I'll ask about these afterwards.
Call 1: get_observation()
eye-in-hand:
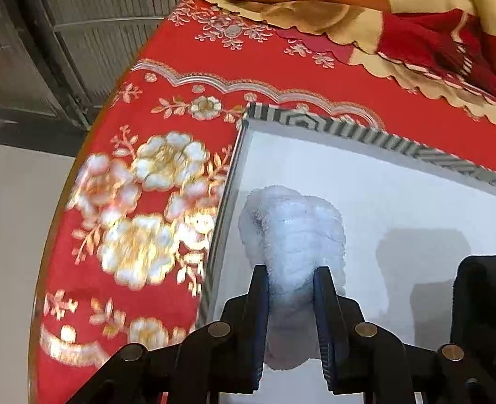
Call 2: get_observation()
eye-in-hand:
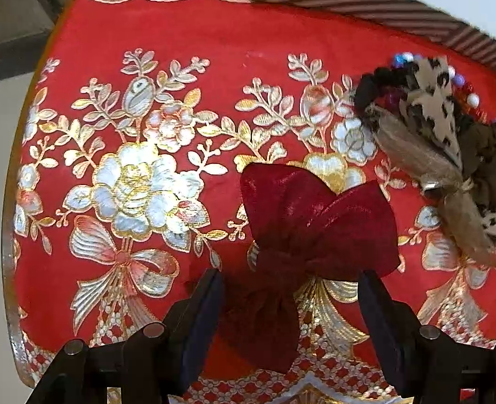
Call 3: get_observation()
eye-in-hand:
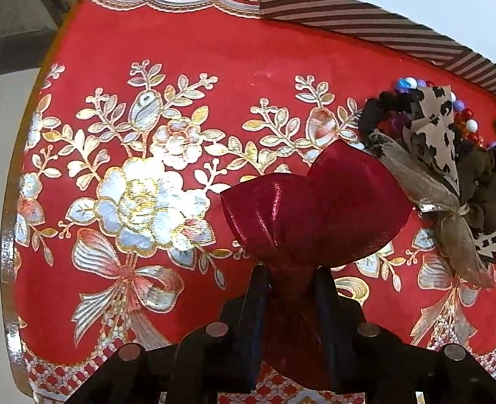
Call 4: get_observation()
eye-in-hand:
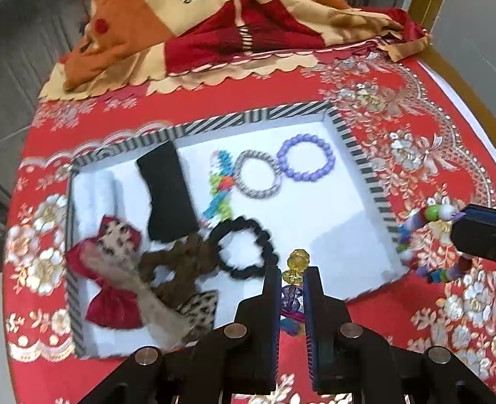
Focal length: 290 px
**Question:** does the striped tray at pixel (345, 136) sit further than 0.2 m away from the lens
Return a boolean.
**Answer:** True

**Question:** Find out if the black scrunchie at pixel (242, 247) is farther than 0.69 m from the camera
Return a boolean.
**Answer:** False

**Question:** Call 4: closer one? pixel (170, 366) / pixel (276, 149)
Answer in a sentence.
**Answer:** Pixel (170, 366) sits closer.

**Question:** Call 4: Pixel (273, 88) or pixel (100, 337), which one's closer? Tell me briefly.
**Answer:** Pixel (100, 337), I think.

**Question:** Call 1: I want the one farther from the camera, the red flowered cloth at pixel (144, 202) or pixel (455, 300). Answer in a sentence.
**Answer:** That would be the red flowered cloth at pixel (144, 202).

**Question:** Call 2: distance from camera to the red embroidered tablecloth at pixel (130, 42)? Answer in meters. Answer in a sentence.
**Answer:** I'd say 0.155 m.

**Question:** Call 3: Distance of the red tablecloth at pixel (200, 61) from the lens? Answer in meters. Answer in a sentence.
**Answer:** It's roughly 0.160 m from the lens.

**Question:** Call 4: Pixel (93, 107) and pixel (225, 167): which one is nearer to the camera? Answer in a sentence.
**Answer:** The nearer one is pixel (225, 167).

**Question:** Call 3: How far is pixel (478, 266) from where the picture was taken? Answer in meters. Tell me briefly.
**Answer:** Approximately 0.131 m.

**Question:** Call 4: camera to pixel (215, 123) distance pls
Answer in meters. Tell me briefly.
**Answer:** Close to 0.326 m.

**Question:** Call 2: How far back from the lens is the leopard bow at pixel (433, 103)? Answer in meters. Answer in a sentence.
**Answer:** The leopard bow at pixel (433, 103) sits about 0.111 m away.

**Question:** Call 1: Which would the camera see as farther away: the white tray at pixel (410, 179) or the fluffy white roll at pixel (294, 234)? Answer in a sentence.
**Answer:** The white tray lies farther out.

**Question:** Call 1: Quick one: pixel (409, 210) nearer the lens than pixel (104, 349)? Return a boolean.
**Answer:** False

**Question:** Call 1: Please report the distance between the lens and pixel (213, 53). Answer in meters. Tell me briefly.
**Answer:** Looks like 0.282 m.

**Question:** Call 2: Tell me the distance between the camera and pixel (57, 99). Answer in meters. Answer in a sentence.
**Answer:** The depth is 0.144 m.

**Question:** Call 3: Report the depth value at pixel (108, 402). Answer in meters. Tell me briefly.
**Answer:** 0.055 m or so.

